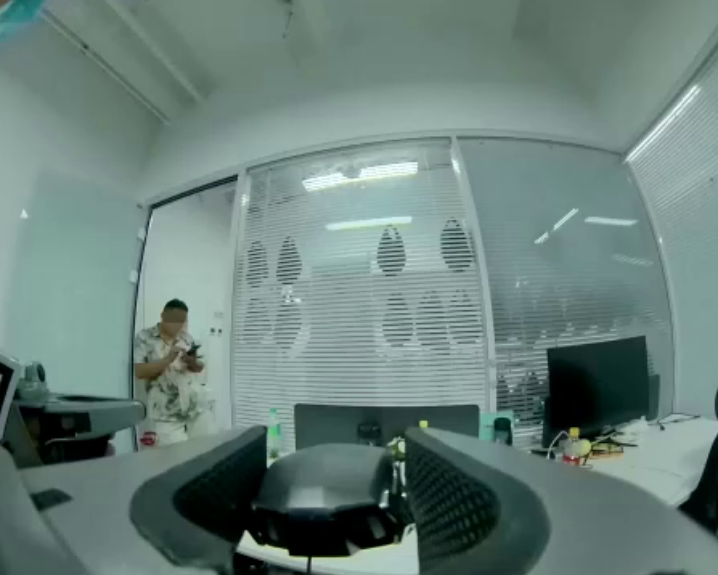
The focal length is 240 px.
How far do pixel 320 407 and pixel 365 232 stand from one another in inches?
32.77

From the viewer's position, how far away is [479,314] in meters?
1.017

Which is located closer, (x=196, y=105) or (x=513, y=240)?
(x=513, y=240)

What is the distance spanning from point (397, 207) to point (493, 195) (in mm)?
492

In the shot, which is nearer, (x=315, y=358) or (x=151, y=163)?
(x=315, y=358)

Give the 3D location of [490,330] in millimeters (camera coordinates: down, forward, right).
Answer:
(174, 957, 560)

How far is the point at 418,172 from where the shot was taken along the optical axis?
1.201 meters

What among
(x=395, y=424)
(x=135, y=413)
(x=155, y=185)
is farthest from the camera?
(x=155, y=185)

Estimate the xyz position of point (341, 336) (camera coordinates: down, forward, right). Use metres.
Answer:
(0.222, 1.075, -0.079)

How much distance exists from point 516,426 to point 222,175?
2063 mm

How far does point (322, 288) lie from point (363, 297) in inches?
8.06

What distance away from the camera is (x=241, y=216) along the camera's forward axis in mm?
1246

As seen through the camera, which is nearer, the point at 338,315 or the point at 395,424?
the point at 395,424

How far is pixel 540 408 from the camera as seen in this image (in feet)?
2.866

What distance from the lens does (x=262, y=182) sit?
4.294ft

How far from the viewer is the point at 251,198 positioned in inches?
50.94

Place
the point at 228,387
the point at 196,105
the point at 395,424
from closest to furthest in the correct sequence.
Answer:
the point at 395,424 < the point at 228,387 < the point at 196,105

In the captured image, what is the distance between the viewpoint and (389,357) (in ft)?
3.371

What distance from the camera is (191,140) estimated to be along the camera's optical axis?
1460 millimetres

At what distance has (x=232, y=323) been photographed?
110.4cm

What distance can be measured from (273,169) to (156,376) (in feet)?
5.001

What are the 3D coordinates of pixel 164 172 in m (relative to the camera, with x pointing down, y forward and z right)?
(-0.896, 1.428, -1.441)

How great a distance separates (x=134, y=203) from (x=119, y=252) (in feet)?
1.267
